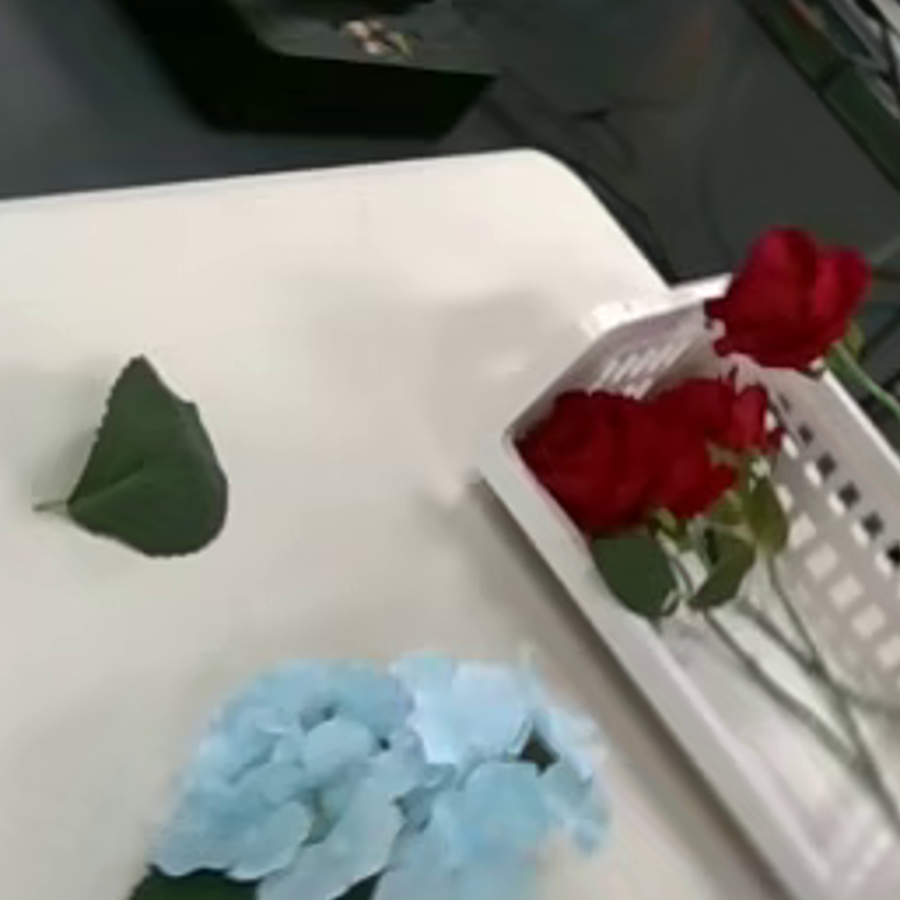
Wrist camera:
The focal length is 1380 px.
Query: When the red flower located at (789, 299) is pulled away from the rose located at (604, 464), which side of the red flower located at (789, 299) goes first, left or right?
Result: Right.
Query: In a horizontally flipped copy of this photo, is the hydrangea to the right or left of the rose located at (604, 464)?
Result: Right.
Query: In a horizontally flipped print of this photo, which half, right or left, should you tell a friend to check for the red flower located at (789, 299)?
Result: Left.
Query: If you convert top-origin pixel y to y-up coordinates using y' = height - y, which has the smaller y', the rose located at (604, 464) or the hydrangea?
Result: The hydrangea.
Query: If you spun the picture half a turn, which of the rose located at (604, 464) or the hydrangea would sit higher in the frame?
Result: The hydrangea.
